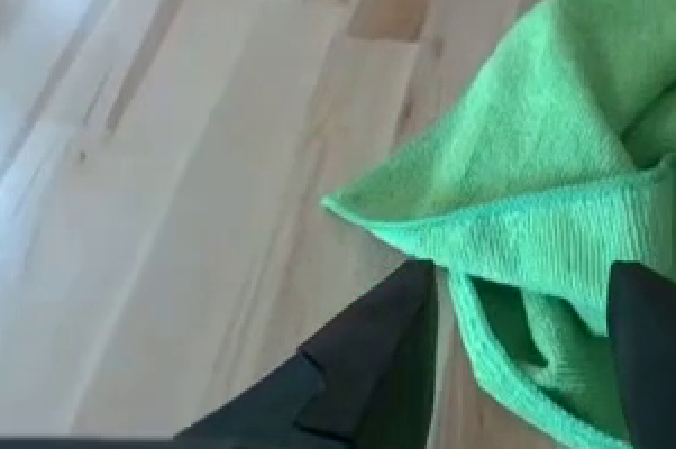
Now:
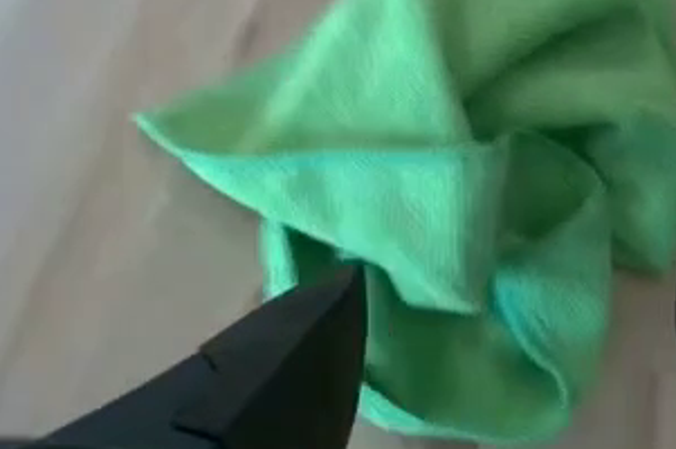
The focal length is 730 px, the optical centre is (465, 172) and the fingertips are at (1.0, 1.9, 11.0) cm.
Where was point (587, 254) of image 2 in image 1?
out of view
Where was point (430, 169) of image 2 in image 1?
[597, 203]
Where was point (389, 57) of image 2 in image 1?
[541, 107]
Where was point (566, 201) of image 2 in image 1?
out of view
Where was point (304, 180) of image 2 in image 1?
[481, 231]
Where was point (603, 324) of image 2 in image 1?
out of view
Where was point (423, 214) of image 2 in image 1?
[597, 245]
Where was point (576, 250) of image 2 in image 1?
out of view
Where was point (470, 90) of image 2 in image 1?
[624, 124]
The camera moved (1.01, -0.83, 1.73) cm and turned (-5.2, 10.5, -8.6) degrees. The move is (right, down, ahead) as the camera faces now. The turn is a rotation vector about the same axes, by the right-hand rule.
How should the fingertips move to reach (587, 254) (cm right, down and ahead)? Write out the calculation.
Same point in image 1: out of view, so can't triangulate
Estimated depth ~ 24.7 cm
Right of the camera = (x - centre x) * depth / focal length = (587 - 465) * 24.7 / 730 = 4.1 cm
Down from the camera = (y - centre y) * depth / focal length = (254 - 172) * 24.7 / 730 = 2.8 cm
From the fingertips = (right, down, depth) - fingertips = (4.1, 2.8, 24.7) - (1.0, 1.9, 11.0) = (3.1, 0.9, 13.7) cm
Would closing now pinch that exact spot? no
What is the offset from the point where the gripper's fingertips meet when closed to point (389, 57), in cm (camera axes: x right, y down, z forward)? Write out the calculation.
Same point in image 1: (541, 107)
Lens distortion: small
Without the rotation = (541, 107) rotated by (5.2, -10.5, 8.6) degrees = (421, 42)
Shift in x = 421 - 389 = 32 px
Pixels from centre = 421 - 465 = -44 px
Depth = (focal length * move right - pixels from centre * move ahead) / shift = (730 * 1.01 - (-44) * 1.73) / 32 = (737.3 - (-76.12)) / 32 = 813.42 / 32 = 25.4 cm
Right of the camera = (x - centre x) * depth / focal length = (389 - 465) * 25.4 / 730 = -2.6 cm
Down from the camera = (y - centre y) * depth / focal length = (57 - 172) * 25.4 / 730 = -4.0 cm
From the fingertips = (right, down, depth) - fingertips = (-2.6, -4.0, 25.4) - (1.0, 1.9, 11.0) = (-3.6, -5.9, 14.4) cm
Would closing now pinch that exact spot? no
